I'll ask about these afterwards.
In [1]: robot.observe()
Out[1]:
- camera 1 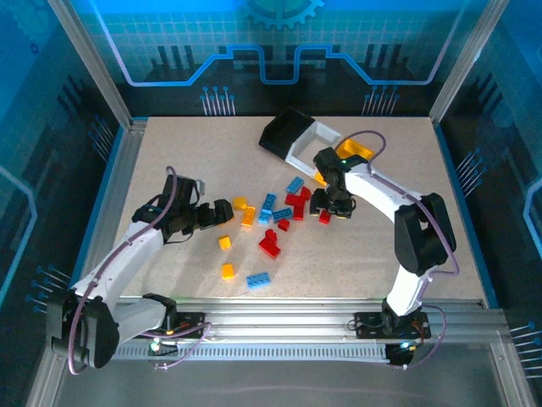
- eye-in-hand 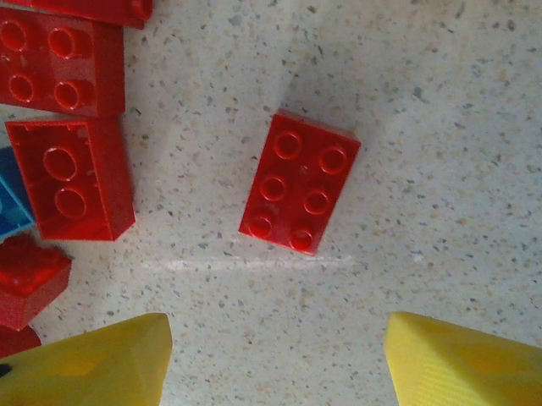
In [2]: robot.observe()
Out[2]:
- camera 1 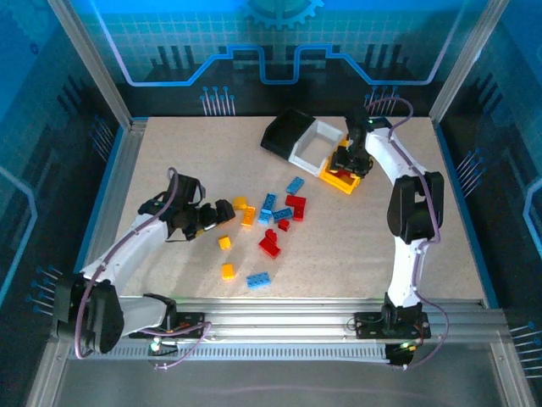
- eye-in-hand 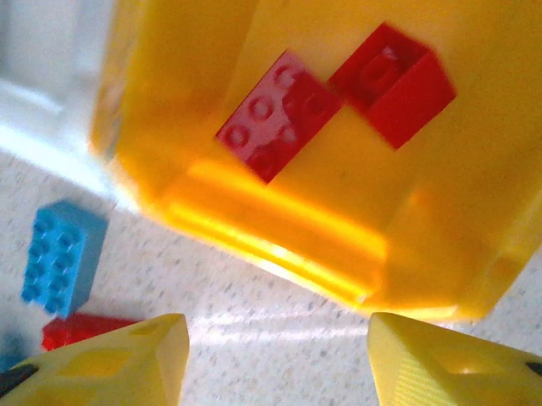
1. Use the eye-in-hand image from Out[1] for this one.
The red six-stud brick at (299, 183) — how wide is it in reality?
Best guess: 31mm.
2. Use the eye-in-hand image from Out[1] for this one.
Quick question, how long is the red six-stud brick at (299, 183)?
around 47mm
